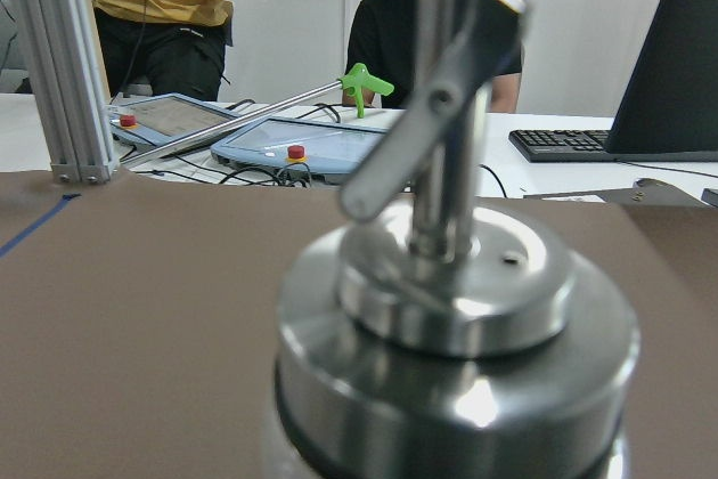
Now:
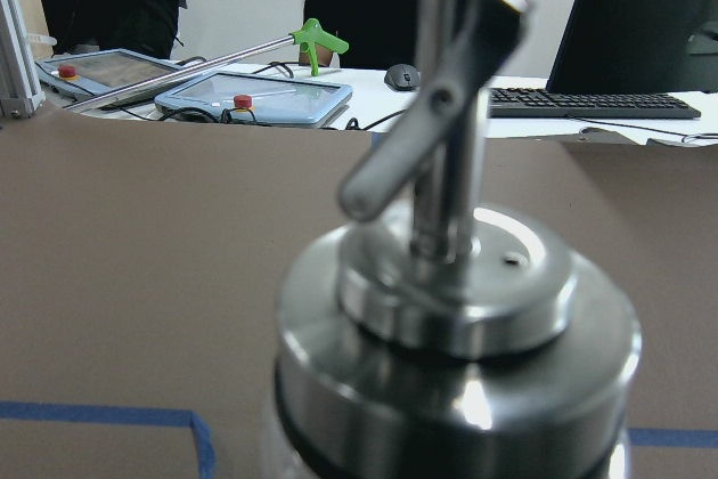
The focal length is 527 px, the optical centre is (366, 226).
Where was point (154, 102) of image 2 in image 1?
[210, 150]
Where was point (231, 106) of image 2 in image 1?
[286, 157]
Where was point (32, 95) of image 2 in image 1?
[108, 162]
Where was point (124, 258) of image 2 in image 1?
[207, 341]
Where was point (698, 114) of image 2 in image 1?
out of view
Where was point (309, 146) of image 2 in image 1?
hidden
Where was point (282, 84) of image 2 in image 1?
[330, 129]
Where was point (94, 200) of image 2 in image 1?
[172, 274]
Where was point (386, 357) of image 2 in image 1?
moved
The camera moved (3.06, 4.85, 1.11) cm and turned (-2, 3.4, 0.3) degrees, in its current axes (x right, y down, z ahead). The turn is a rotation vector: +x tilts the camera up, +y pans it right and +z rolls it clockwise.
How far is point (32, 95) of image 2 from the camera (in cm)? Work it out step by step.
In image 1: (108, 162)
Lens distortion: small
Corrected for the turn = (108, 162) rotated by (2, -3.4, -0.3) degrees = (66, 142)
Disparity in y = 142 − 95 = 47 px
Pixels from centre = 142 − 226 = -84 px
Depth = (focal length × move down − pixels from centre × move ahead) ÷ disparity = (527 × 4.85 − (-84) × 1.11) ÷ 47 = (2555.95 − (-93.24)) ÷ 47 = 2649.19 ÷ 47 = 56.4 cm
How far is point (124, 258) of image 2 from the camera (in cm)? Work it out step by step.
In image 1: (207, 341)
Lens distortion: small
Corrected for the turn = (207, 341) rotated by (2, -3.4, -0.3) degrees = (174, 325)
Disparity in y = 325 − 258 = 67 px
Pixels from centre = 325 − 226 = 99 px
Depth = (focal length × move down − pixels from centre × move ahead) ÷ disparity = (527 × 4.85 − 99 × 1.11) ÷ 67 = (2555.95 − 109.89) ÷ 67 = 2446.06 ÷ 67 = 36.5 cm
